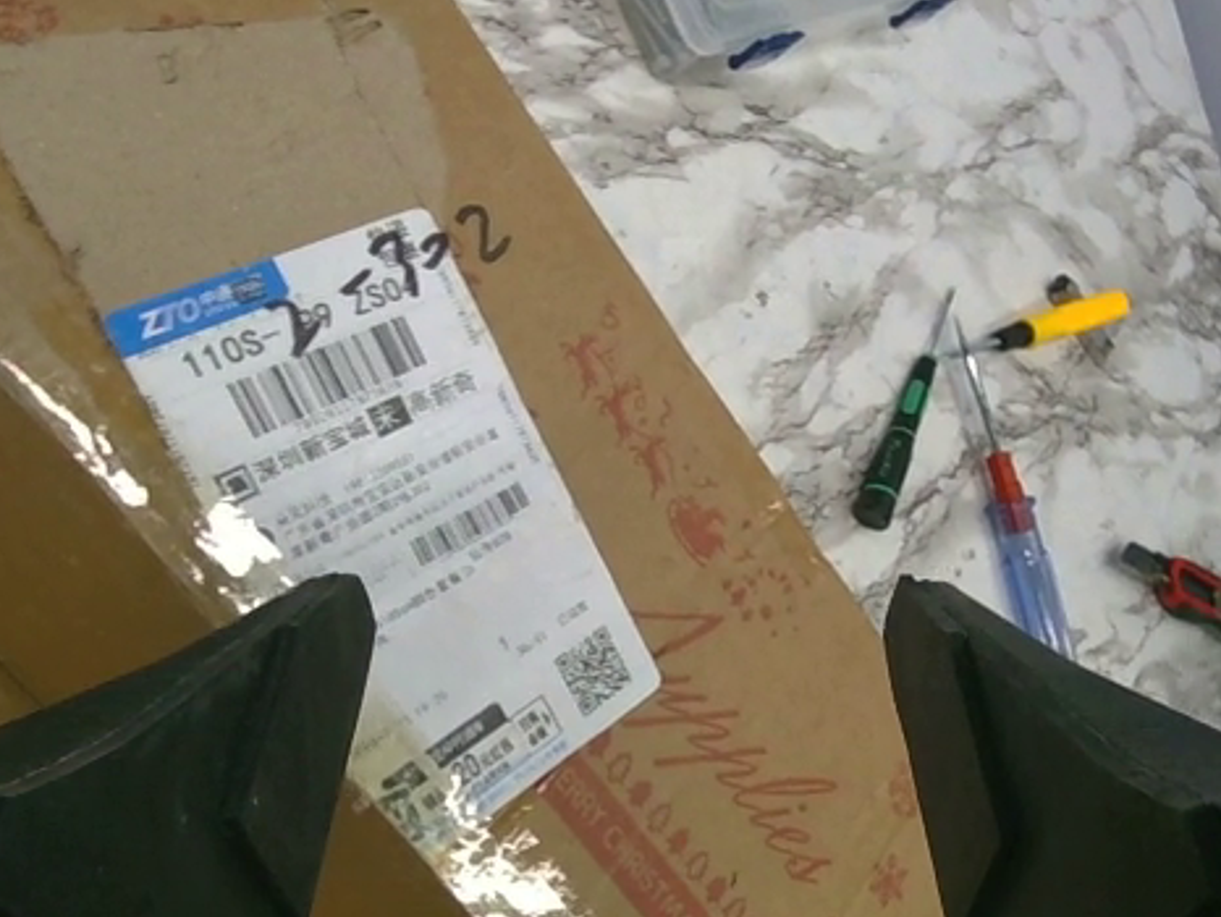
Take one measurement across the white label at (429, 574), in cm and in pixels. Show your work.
True size ≈ 12.9 cm
Endpoints: (265, 263), (538, 780)
Size in the image = √((538 - 265)² + (780 - 263)²) = 585 px
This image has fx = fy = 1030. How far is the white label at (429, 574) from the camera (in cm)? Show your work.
Depth = focal length × true size / size in the image = 1030 × 12.9 / 585 = 22.7 cm
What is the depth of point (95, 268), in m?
0.200
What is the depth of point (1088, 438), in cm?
58.6
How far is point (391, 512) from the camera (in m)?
0.226
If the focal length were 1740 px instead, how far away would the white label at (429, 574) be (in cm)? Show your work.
Depth = focal length × true size / size in the image = 1740 × 12.9 / 585 = 38.4 cm
